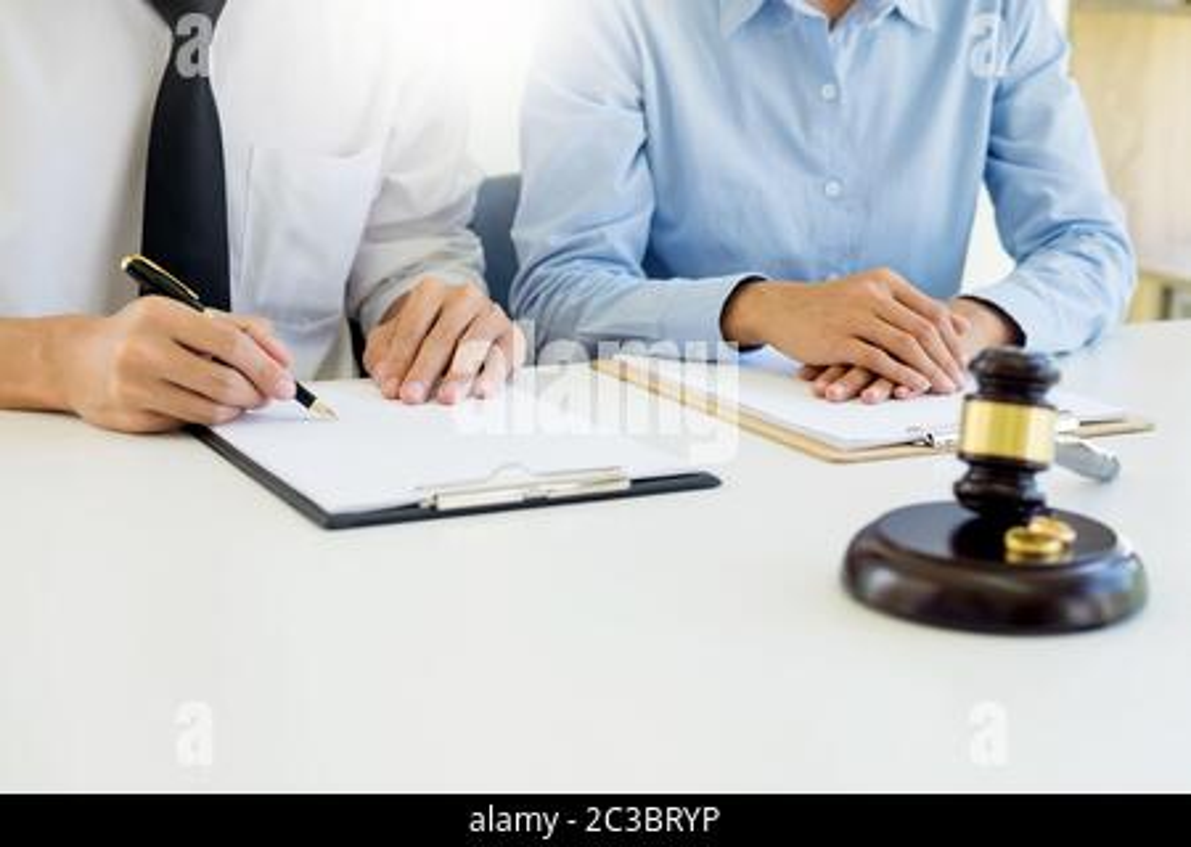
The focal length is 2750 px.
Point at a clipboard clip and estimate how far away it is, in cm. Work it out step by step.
Location: (525, 488)
Opposite edges: (422, 501), (631, 480)
Size in pixels = √((631 − 422)² + (501 − 480)²) = 210 px
Real size ≈ 11.1 cm
Depth = focal length × real size / size in pixels = 2750 × 11.1 / 210 = 145.4 cm
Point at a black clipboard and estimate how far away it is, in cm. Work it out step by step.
Location: (443, 512)
Opposite edges: (194, 432), (718, 485)
Size in pixels = √((718 − 194)² + (485 − 432)²) = 527 px
Real size ≈ 28.4 cm
Depth = focal length × real size / size in pixels = 2750 × 28.4 / 527 = 148.2 cm
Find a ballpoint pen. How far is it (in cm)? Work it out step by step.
Location: (194, 303)
Opposite edges: (128, 258), (334, 419)
Size in pixels = √((334 − 128)² + (419 − 258)²) = 261 px
Real size ≈ 15.9 cm
Depth = focal length × real size / size in pixels = 2750 × 15.9 / 261 = 167.5 cm
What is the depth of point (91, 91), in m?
1.880
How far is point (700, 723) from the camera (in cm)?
118.2
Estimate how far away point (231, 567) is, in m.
1.349
